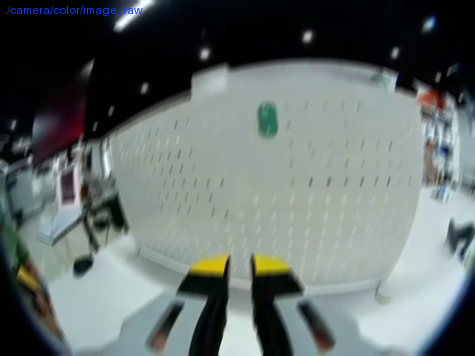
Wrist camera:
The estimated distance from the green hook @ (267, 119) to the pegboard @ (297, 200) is twelve centimetres.
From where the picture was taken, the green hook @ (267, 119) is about nineteen centimetres away.
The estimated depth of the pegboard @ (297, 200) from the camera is twenty-one centimetres.
